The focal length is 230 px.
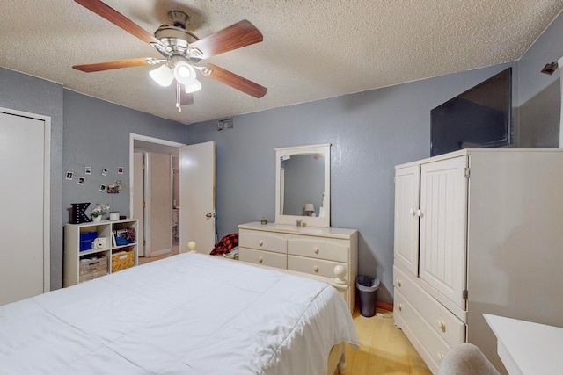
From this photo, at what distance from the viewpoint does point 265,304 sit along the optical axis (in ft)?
4.02

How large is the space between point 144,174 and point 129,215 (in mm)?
1459

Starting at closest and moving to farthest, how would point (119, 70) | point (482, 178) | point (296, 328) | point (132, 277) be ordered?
point (296, 328)
point (482, 178)
point (132, 277)
point (119, 70)

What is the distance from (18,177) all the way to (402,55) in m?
3.66

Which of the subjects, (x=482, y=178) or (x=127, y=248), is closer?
(x=482, y=178)

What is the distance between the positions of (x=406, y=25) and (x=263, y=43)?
0.99 m

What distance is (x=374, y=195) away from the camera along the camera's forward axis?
262 centimetres

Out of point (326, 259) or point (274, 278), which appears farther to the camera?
point (326, 259)

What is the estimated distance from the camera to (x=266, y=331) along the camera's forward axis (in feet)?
3.28

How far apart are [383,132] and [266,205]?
5.73ft

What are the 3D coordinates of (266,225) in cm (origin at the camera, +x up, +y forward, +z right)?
(-49, 303, -20)

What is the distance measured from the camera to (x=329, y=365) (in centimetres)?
141

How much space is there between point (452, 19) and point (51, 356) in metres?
2.65

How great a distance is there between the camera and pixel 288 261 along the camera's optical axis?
8.56ft

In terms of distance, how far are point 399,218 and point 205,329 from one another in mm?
1842

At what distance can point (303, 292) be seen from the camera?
136 cm

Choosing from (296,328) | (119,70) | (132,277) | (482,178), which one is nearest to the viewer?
(296,328)

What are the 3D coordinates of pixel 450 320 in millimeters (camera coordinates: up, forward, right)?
(-809, 1420, 1031)

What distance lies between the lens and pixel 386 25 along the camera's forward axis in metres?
1.56

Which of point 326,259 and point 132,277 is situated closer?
point 132,277

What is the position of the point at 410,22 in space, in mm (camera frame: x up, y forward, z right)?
(1077, 1520, 840)

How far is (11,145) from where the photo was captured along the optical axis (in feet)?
7.18

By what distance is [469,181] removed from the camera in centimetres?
131
